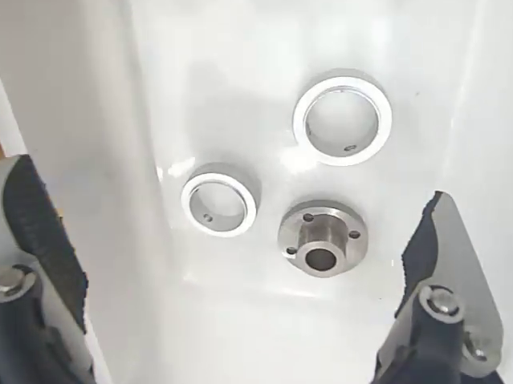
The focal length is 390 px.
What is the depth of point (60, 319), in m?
0.08
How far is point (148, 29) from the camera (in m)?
0.20
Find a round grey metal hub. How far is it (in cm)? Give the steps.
Position in the image: (323, 238)
Opposite edges: (278, 239), (367, 239)
Span in the image = 367 - 278 = 89 px
Actual span ≈ 5.5 cm
Distance = focal length × actual span / span in the image = 390 × 5.5 / 89 = 24.1 cm
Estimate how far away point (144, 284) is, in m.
0.29
